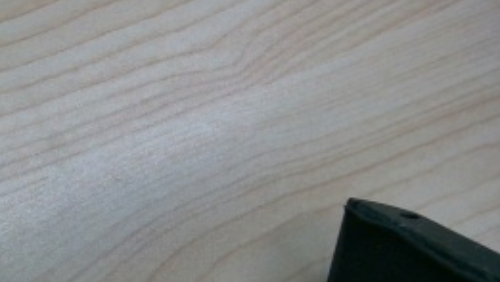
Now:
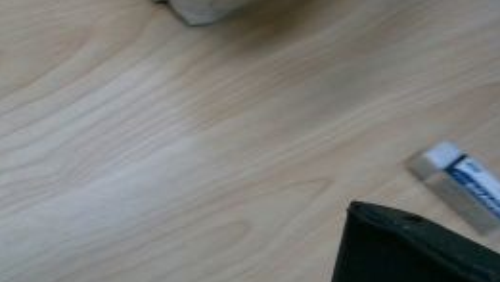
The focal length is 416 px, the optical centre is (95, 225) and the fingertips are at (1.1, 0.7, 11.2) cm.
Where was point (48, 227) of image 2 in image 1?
[230, 136]
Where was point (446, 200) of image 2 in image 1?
out of view
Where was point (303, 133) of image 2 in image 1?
out of view
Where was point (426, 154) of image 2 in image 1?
out of view
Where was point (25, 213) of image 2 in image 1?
[195, 117]
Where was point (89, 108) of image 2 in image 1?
out of view
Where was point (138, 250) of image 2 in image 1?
[366, 172]
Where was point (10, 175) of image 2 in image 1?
[168, 66]
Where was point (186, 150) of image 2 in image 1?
[418, 37]
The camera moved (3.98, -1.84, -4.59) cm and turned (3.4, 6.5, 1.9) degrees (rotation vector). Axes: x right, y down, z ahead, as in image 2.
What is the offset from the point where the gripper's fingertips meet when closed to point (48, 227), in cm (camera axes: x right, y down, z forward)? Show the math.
Match in image 1: (230, 136)
Lens distortion: small
With the camera's turn undone = (230, 136) rotated by (-3.4, -6.5, -1.9) degrees = (176, 160)
Shift in x = 176 - 48 = 128 px
Pixels from centre = 176 - 95 = 81 px
Depth = (focal length · move right - pixels from centre · move ahead) / shift = (416 · 3.98 - 81 · (-4.59)) / 128 = (1655.68 - (-371.79)) / 128 = 2027.47 / 128 = 15.8 cm
Right of the camera = (x - centre x) · depth / focal length = (48 - 95) · 15.8 / 416 = -1.8 cm
Down from the camera = (y - centre y) · depth / focal length = (227 - 225) · 15.8 / 416 = 0.1 cm
From the fingertips = (right, down, depth) - fingertips = (-1.8, 0.1, 15.8) - (1.1, 0.7, 11.2) = (-2.9, -0.6, 4.6) cm
Between the fingers? no
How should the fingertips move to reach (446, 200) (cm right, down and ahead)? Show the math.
Match in image 1: out of view, so can't triangulate
Estimated depth ≈ 18.2 cm
Right of the camera = (x - centre x) · depth / focal length = (446 - 95) · 18.2 / 416 = 15.4 cm
Down from the camera = (y - centre y) · depth / focal length = (200 - 225) · 18.2 / 416 = -1.1 cm
From the fingertips = (right, down, depth) - fingertips = (15.4, -1.1, 18.2) - (1.1, 0.7, 11.2) = (14.3, -1.8, 7.0) cm
Between the fingers? no
